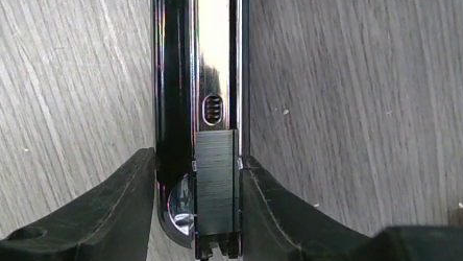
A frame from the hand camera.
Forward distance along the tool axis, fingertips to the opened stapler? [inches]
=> 1.2 in.
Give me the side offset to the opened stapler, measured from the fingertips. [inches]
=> 0.3 in to the right.
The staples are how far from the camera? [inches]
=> 5.6 in.
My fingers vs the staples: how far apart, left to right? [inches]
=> 0.3 in to the right.
